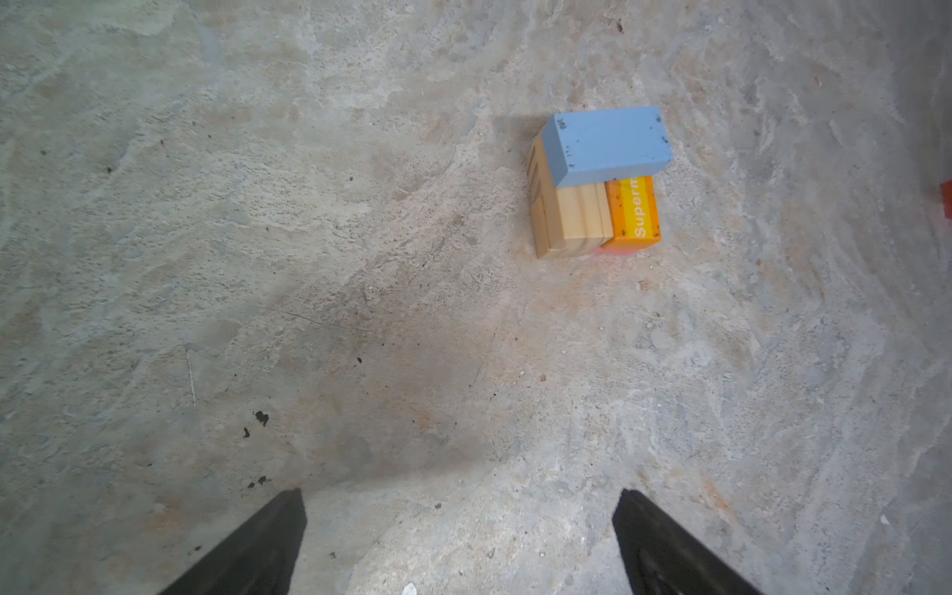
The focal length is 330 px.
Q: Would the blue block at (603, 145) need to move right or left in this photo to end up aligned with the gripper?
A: left
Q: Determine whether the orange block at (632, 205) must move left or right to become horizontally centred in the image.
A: left
